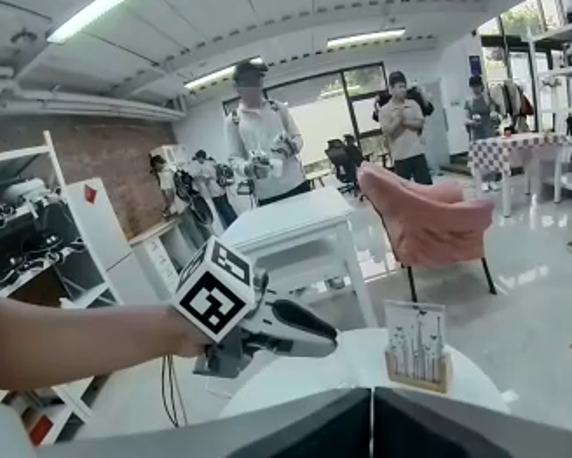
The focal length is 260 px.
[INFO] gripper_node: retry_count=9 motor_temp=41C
- Depth estimate for the spot @ column 419, row 347, please.
- The estimated depth of the spot @ column 419, row 347 from the camera is 0.33 m.
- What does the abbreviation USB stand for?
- Universal Serial Bus
- For my depth test, please say which of the spot at column 318, row 84 and the spot at column 426, row 314 is the farther object.
- Measured from the camera, the farther of the spot at column 318, row 84 and the spot at column 426, row 314 is the spot at column 318, row 84.
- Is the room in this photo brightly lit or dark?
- The room is brightly lit, with ceiling lights and large windows.
- How far into the scene is the spot at column 302, row 61, counting from the camera?
- From the viewpoint of this photo, the spot at column 302, row 61 is 4.69 m away.
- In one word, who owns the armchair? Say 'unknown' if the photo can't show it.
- Unknown
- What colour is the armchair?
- The armchair is pink.
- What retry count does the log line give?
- 9
